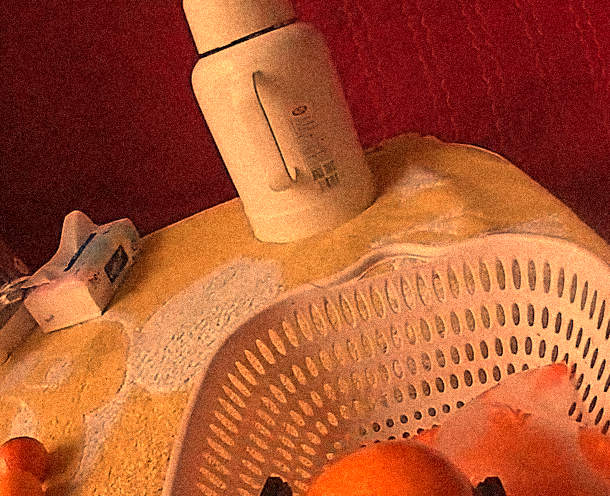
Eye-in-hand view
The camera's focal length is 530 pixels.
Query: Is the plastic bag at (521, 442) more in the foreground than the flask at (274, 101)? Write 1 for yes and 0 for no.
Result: 1
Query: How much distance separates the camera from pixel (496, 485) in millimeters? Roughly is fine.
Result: ~102 millimetres
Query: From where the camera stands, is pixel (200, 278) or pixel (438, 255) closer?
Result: Pixel (438, 255)
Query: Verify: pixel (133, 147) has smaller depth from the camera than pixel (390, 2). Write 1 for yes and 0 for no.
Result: 0
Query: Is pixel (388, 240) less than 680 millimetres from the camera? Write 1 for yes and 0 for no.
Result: 1
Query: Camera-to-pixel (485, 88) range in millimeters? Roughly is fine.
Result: ~878 millimetres
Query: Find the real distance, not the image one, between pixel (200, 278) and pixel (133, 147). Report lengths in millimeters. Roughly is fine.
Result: ~649 millimetres
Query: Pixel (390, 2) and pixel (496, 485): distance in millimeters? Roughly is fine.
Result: ~935 millimetres
